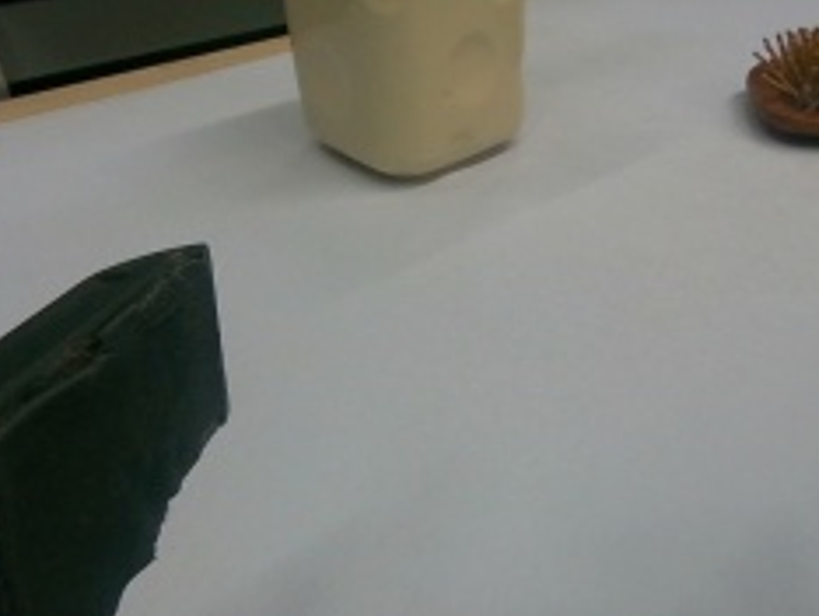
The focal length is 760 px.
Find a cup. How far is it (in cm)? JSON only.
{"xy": [400, 19], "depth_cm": 28.6}
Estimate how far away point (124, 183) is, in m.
0.330
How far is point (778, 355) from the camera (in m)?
0.235
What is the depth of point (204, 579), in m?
0.170
